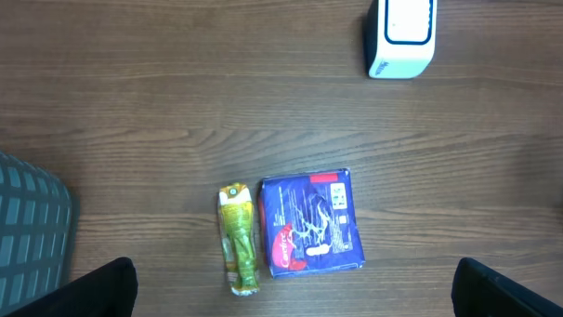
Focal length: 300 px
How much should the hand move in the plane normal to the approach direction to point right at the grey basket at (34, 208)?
Left 26.7 cm / down 10.3 cm
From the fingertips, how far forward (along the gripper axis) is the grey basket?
Roughly 19.0 cm
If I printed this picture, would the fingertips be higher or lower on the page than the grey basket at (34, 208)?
Lower
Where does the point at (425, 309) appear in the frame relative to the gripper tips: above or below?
Below
